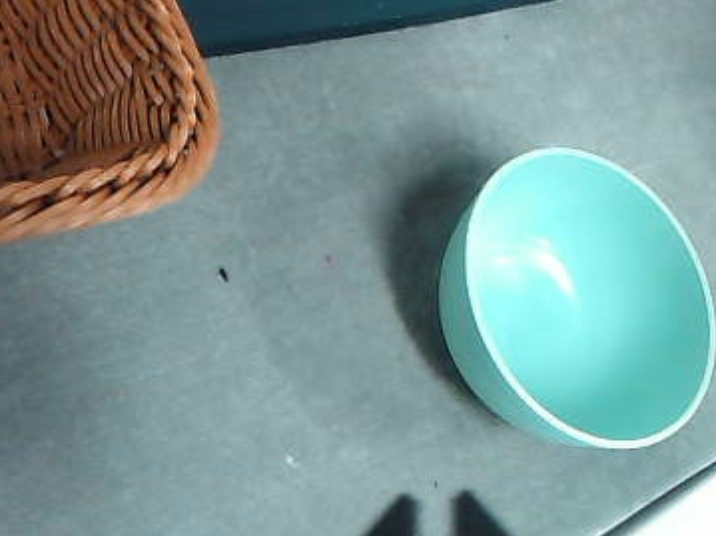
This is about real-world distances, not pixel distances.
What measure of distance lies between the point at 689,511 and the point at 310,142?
9.18 inches

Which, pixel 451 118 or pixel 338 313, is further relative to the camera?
pixel 451 118

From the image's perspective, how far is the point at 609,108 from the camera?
460mm

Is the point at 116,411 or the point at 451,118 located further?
the point at 451,118

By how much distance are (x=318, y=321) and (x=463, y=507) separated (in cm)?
22.3

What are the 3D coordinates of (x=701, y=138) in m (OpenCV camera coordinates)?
(0.187, -0.071, 0.485)

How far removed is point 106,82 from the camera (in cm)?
30.3

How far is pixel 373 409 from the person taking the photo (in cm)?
34.4

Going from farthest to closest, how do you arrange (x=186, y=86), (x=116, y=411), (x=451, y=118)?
(x=451, y=118)
(x=116, y=411)
(x=186, y=86)

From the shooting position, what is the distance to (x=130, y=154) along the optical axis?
0.906 ft

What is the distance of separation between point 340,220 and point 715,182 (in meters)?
0.23

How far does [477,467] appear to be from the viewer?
0.36 meters

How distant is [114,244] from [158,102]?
0.06m

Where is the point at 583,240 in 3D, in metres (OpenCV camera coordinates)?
(0.099, -0.012, 0.392)

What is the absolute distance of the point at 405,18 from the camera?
410 mm

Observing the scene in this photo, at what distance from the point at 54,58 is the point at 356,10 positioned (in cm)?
14.0

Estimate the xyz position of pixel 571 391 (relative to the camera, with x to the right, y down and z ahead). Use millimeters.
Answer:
(89, 52, 372)

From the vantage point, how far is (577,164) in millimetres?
363

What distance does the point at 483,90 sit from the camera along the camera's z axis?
1.394 ft

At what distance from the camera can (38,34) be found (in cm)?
32.0

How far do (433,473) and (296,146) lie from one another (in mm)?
141

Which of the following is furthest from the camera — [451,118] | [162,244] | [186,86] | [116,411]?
[451,118]

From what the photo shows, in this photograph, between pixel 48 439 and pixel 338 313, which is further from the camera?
pixel 338 313
